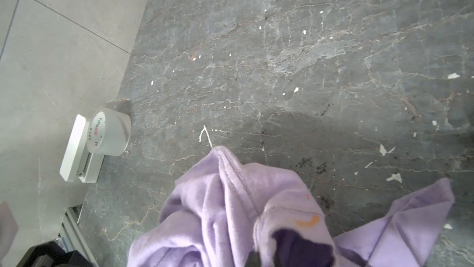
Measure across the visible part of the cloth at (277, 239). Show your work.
Actual size ≈ 20.9 cm
Opposite edges: (148, 232), (431, 248)
Size in the image = √((431 - 148)² + (248 - 232)²) = 283 px
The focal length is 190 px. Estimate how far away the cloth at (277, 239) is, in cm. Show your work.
Distance from the camera = focal length × actual size / size in the image = 190 × 20.9 / 283 = 14.0 cm
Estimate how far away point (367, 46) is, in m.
0.20
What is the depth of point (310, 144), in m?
0.21
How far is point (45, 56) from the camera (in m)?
0.43
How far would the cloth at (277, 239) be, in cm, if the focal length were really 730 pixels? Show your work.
Distance from the camera = focal length × actual size / size in the image = 730 × 20.9 / 283 = 53.9 cm
